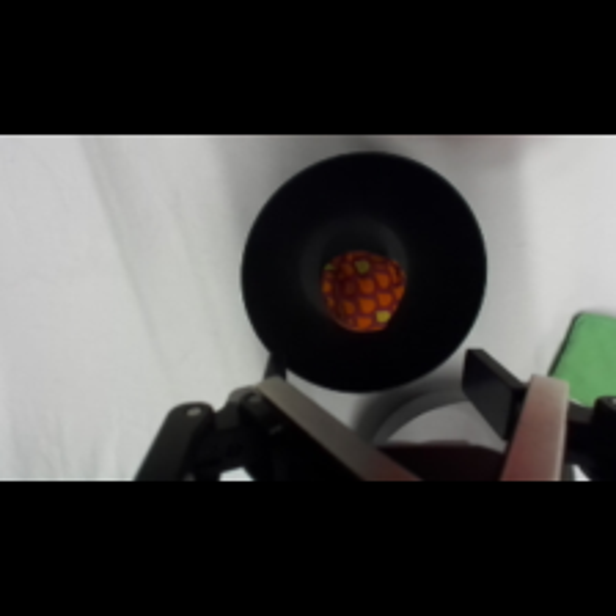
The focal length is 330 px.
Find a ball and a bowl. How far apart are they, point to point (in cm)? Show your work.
Ball: at (364, 290), depth: about 28.2 cm
Bowl: at (276, 281), depth: about 27.9 cm
Offset across the image: about 7.5 cm
Depth offset = 28.2 - 27.9 = 0.3 cm
Distance = sqrt(offset across the image^2 + depth offset^2) = sqrt(7.5^2 + 0.3^2) = 7.5 cm
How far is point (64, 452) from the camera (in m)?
0.346
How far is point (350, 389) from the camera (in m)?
0.259
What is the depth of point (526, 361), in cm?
31.1
